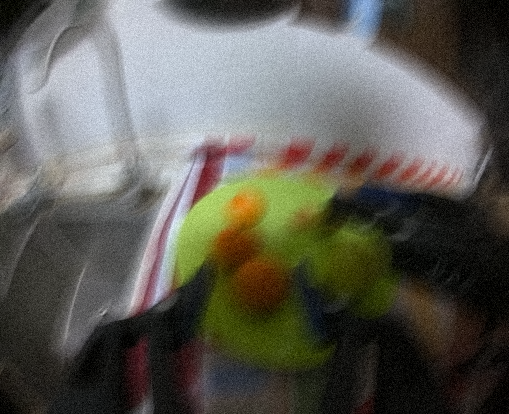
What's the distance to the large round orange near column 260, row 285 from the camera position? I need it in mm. Approx. 119 mm.
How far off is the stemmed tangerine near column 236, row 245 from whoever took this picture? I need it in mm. Approx. 149 mm.
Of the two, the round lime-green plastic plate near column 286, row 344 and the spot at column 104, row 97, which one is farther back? The spot at column 104, row 97.
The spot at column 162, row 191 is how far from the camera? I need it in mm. Approx. 267 mm.
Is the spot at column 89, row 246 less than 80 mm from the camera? No.
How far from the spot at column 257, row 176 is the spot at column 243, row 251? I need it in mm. Approx. 128 mm.
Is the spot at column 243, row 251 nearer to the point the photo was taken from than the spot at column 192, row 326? No.
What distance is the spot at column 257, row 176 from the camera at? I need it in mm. Approx. 250 mm.
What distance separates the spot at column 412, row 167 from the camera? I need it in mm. Approx. 314 mm.
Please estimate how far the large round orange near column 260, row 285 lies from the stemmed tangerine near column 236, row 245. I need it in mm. Approx. 41 mm.
